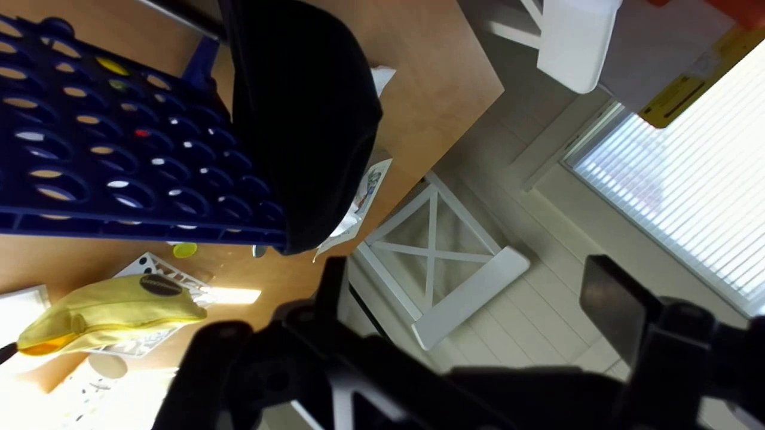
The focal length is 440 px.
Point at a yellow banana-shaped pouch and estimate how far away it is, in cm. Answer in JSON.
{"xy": [114, 310], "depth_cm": 55.4}
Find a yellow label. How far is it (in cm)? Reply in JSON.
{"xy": [679, 98], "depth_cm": 127.1}
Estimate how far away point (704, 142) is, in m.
1.296
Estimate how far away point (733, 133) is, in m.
1.263
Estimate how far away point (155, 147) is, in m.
0.290
